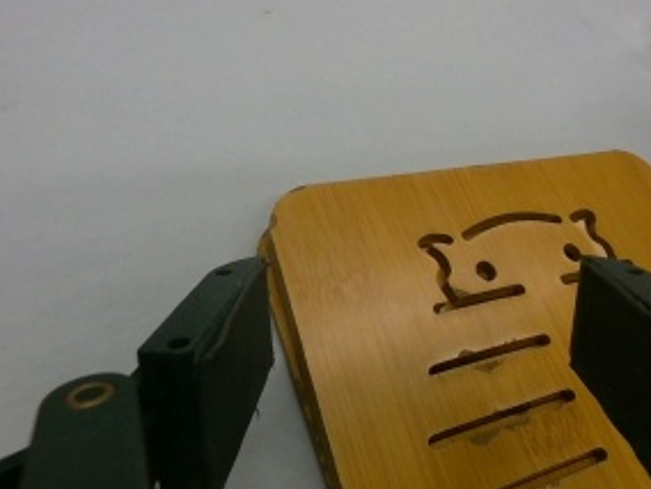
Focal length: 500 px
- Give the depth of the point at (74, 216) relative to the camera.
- 0.140 meters
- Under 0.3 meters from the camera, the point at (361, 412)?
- Yes
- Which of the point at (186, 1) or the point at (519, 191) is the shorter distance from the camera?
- The point at (519, 191)
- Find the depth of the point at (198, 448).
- 0.068 meters
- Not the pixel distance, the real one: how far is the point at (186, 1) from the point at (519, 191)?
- 0.139 meters
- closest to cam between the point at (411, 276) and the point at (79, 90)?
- The point at (411, 276)
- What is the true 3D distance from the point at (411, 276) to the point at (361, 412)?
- 0.039 meters
